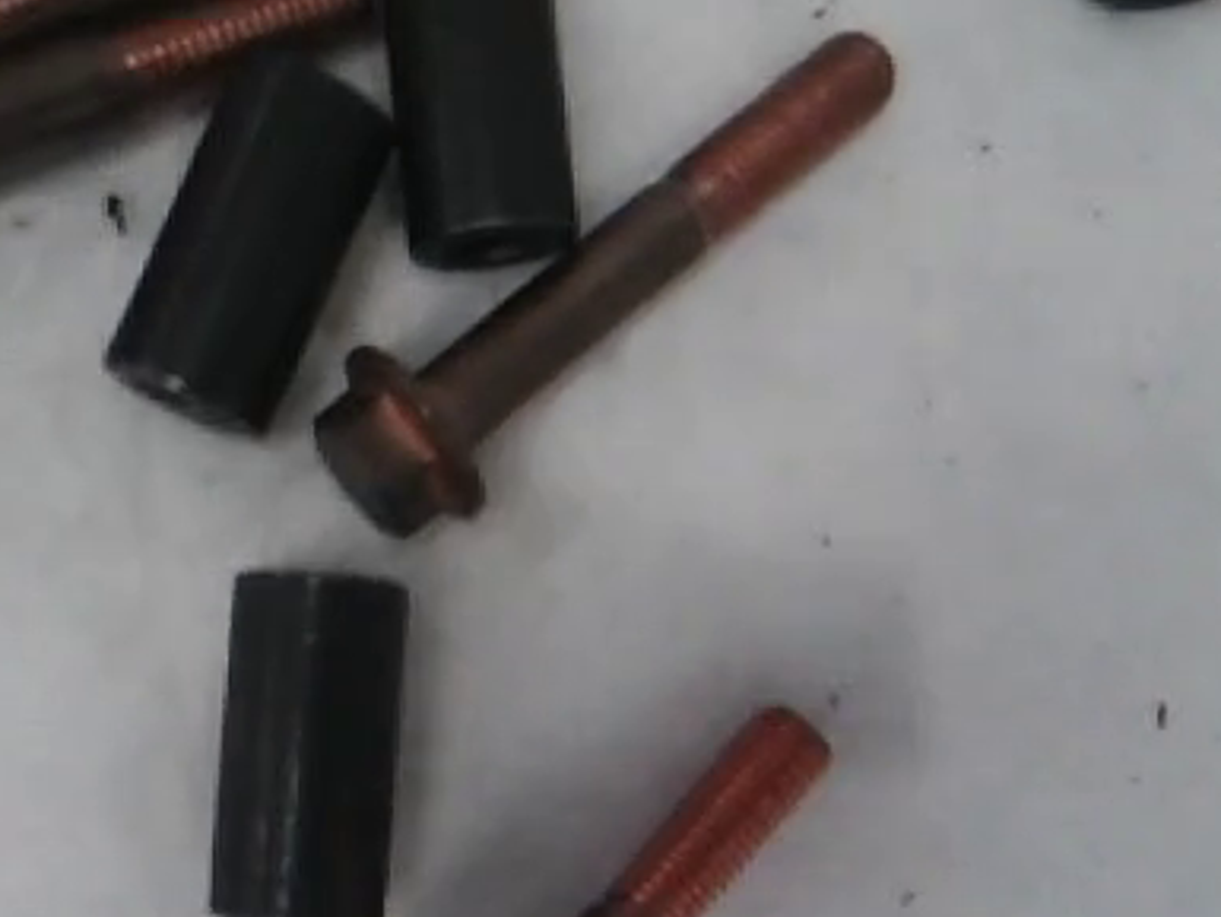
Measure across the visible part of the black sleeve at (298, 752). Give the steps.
Actual span ≈ 1.7 cm
Endpoints: (219, 746), (396, 760)
Apparent span = √((396 − 219)² + (760 − 746)²) = 178 px
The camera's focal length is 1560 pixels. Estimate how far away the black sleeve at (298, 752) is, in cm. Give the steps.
Distance from the camera = focal length × actual span ÷ apparent span = 1560 × 1.7 ÷ 178 = 14.9 cm
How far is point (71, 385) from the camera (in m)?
0.162
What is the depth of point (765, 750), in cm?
16.6
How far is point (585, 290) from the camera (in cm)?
16.2
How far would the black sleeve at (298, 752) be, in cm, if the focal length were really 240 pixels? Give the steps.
Distance from the camera = focal length × actual span ÷ apparent span = 240 × 1.7 ÷ 178 = 2.3 cm
